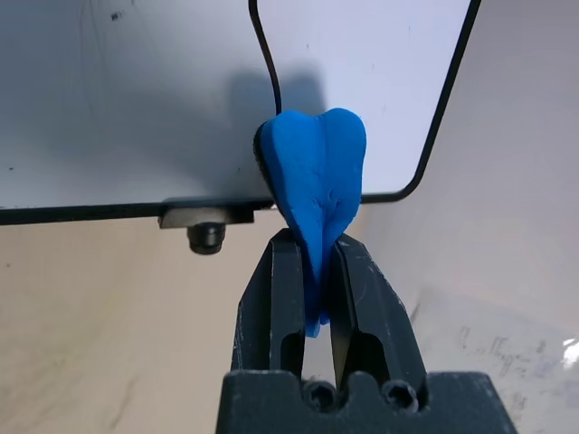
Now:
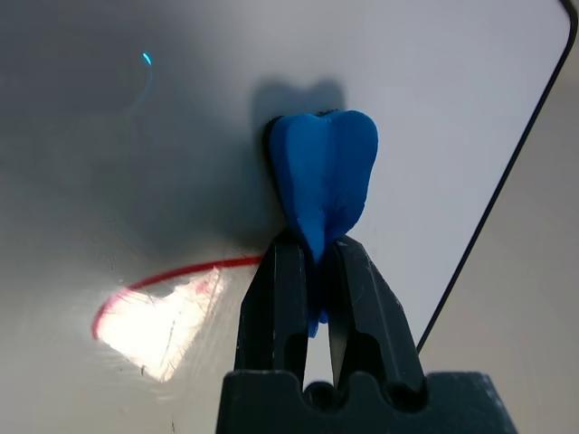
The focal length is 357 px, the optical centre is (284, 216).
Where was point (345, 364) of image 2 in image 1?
on the gripper
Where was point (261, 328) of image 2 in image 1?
on the gripper
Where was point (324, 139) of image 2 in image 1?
moved
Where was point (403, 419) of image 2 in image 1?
on the gripper
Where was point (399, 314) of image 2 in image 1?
on the gripper
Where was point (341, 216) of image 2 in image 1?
moved
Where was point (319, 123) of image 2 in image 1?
moved
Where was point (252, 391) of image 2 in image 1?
on the gripper
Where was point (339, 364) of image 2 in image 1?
on the gripper
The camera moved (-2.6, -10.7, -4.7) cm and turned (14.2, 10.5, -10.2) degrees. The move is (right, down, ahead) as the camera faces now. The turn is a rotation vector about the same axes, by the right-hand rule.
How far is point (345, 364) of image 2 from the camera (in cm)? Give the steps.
Match in image 1: it moves with the camera, so can't triangulate
Estimated depth ≈ 8.7 cm
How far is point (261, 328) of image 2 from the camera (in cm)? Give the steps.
Match in image 1: it moves with the camera, so can't triangulate
Estimated depth ≈ 8.3 cm
